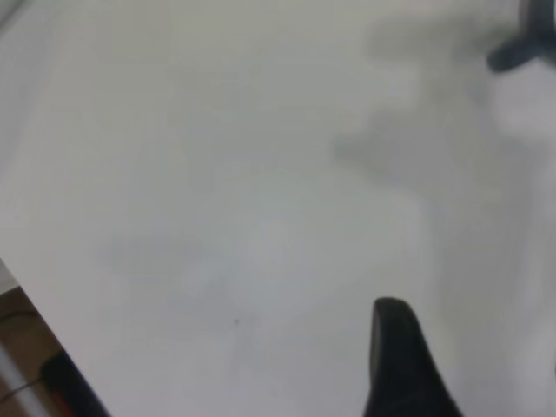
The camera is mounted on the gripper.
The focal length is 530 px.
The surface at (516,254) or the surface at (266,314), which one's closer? surface at (516,254)
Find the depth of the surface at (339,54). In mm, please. 453
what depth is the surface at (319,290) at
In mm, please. 519
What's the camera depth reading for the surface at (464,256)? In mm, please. 465
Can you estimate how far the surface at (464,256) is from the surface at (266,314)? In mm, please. 203
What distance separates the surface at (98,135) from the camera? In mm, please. 553
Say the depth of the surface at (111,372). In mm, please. 635
